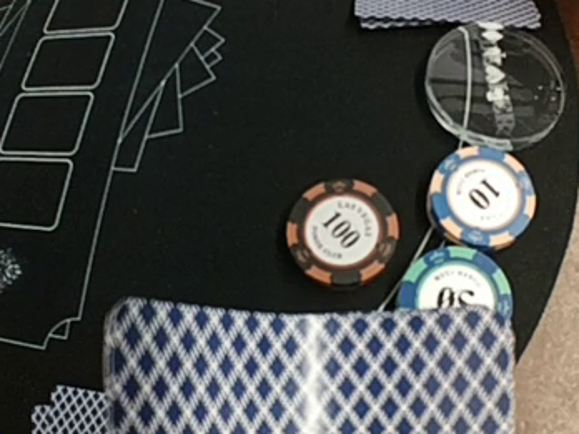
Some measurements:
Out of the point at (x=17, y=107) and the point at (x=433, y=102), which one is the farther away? the point at (x=17, y=107)
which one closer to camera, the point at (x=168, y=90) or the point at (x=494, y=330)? the point at (x=494, y=330)
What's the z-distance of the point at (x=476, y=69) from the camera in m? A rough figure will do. ~0.22m
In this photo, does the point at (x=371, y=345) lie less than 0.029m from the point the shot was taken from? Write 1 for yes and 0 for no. 0
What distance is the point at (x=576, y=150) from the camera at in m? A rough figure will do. ~0.21m
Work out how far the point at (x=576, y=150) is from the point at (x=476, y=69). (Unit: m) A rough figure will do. ~0.05m
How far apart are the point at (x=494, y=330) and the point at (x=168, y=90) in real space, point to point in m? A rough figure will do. ~0.20m
